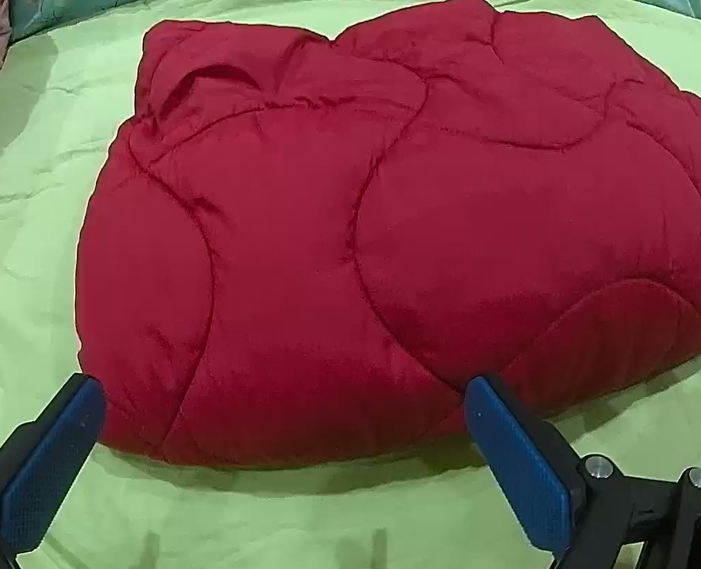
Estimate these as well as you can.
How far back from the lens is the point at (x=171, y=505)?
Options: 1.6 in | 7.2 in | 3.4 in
7.2 in
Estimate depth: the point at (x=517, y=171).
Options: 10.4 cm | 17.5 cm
17.5 cm
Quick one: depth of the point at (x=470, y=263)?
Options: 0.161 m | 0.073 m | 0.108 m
0.161 m
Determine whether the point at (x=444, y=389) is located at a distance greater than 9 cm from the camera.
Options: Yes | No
Yes
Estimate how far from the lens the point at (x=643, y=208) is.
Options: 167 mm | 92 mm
167 mm
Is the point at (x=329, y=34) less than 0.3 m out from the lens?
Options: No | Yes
No
